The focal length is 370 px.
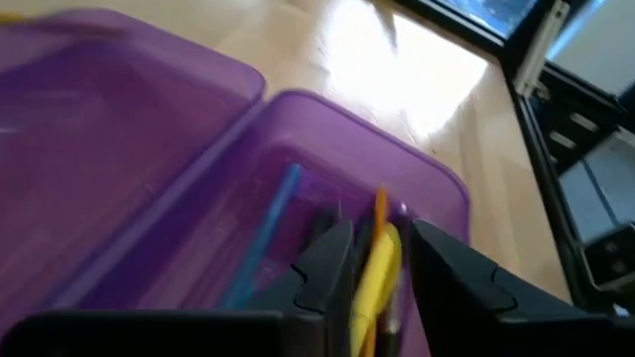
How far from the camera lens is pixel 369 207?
0.246 metres

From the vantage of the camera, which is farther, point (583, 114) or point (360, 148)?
point (583, 114)

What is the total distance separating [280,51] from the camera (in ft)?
1.135

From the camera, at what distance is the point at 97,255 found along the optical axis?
168mm

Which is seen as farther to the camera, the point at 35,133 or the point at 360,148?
the point at 360,148

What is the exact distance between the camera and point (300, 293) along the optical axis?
0.063 metres

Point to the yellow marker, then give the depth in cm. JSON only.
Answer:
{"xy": [375, 271], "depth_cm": 19.5}

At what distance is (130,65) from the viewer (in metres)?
0.256

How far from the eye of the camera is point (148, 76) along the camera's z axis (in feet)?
0.837

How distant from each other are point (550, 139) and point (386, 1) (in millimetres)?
391

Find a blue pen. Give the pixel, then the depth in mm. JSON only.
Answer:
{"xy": [264, 242], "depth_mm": 204}

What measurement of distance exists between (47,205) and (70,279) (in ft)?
0.132

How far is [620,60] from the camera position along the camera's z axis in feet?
8.457

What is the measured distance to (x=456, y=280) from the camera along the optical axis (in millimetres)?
69

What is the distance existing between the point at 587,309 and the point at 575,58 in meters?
3.213

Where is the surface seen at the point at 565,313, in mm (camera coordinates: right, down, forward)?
(39, 21, 56)

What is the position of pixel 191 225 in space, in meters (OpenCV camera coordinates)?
(-0.065, 0.024, 0.195)

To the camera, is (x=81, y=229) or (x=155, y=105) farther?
(x=155, y=105)

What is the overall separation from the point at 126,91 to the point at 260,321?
0.245m
